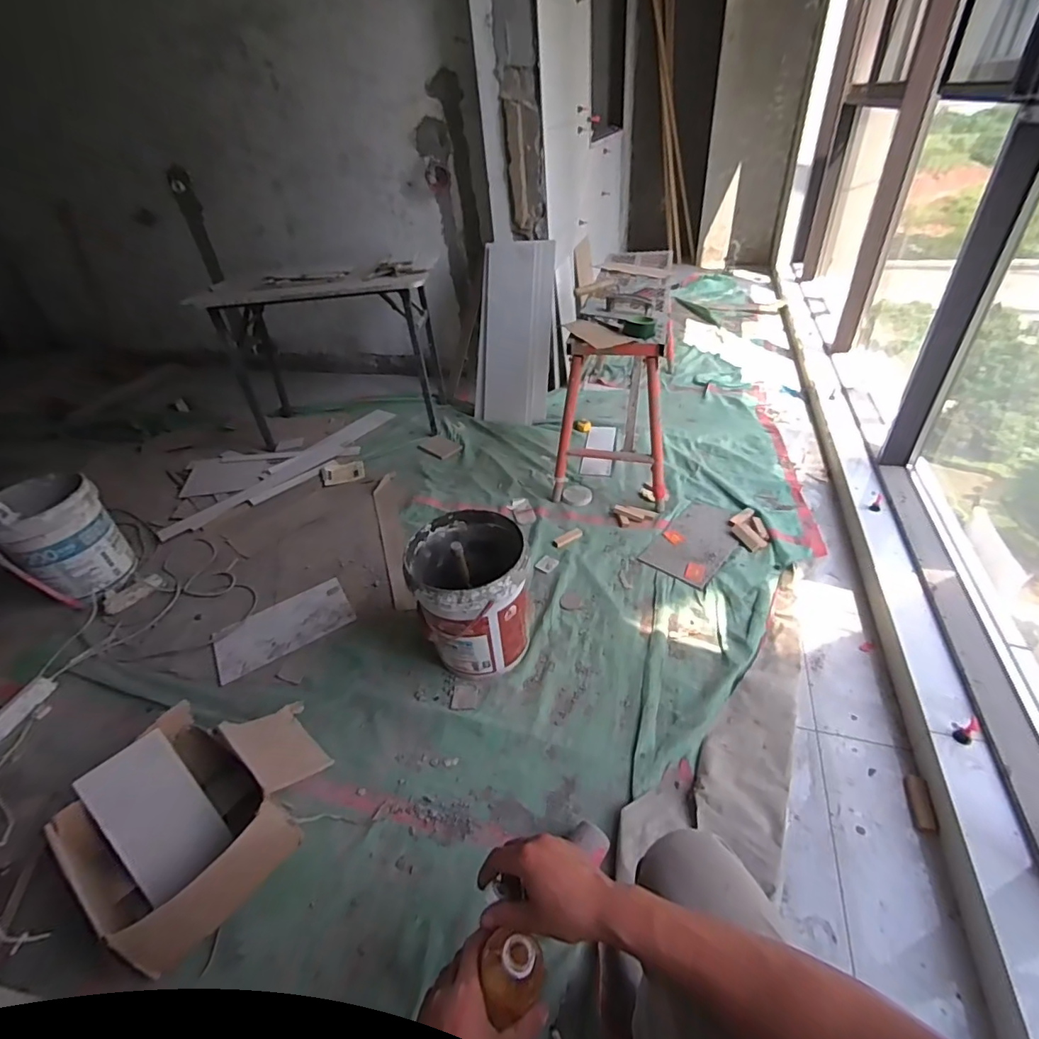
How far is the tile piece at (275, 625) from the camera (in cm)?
157.3
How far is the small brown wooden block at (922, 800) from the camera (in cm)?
106.8
